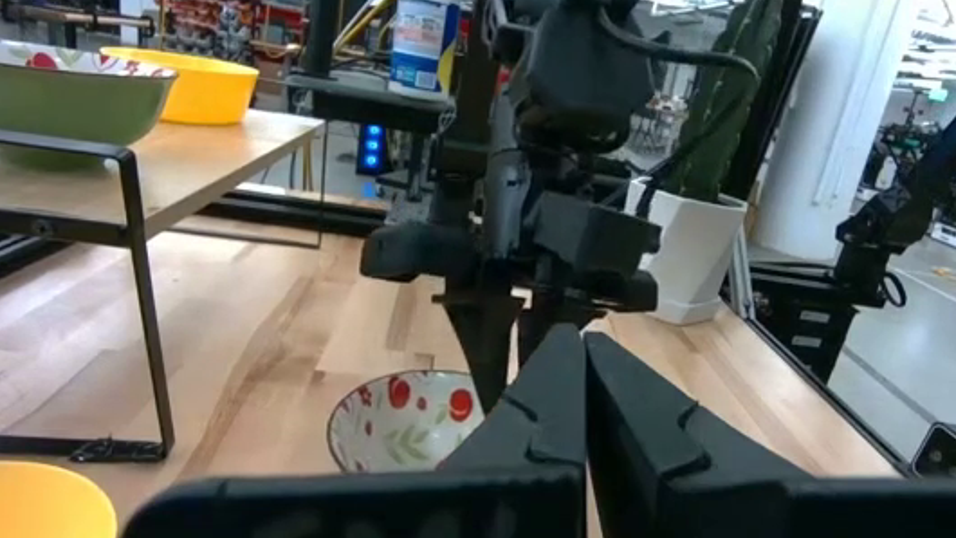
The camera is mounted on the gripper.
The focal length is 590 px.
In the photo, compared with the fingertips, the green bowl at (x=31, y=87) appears higher.
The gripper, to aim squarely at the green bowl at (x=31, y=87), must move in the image up.
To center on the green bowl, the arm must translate left.
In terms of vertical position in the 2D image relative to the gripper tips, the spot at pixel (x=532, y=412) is further down.
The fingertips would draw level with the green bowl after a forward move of 22.0 centimetres.
